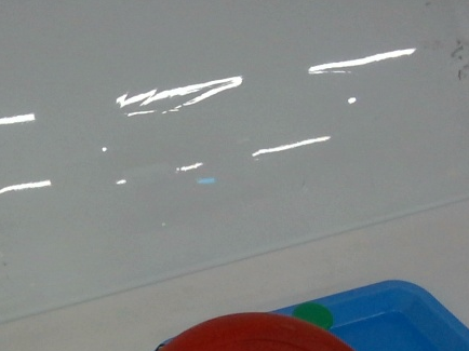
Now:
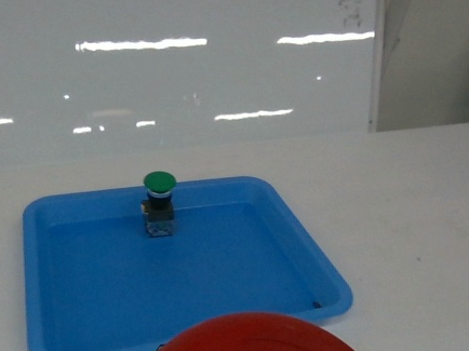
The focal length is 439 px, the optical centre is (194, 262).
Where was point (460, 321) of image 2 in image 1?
out of view
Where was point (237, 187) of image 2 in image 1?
[383, 295]
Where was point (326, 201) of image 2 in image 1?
out of view
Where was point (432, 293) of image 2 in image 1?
out of view
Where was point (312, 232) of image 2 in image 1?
out of view
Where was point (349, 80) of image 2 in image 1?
out of view
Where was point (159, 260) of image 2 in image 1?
out of view
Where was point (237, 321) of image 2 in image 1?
on the gripper
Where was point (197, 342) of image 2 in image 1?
on the gripper
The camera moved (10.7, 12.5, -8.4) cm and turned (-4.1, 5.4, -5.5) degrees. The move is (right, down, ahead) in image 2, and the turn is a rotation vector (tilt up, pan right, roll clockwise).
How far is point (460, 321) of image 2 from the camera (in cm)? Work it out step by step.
In image 1: out of view, so can't triangulate
Estimated depth ≈ 49.3 cm
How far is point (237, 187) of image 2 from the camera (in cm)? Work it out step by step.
In image 1: (383, 295)
Lens distortion: small
With the camera's turn undone = (383, 295) rotated by (4.1, -5.4, 5.5) degrees = (333, 278)
Disparity in x = 333 - 237 = 96 px
Pixels from centre = 333 - 194 = 139 px
Depth = (focal length · move right - pixels from centre · move ahead) / disparity = (439 · 10.7 - 139 · (-8.4)) / 96 = (4697.3 - (-1167.6)) / 96 = 5864.9 / 96 = 61.1 cm
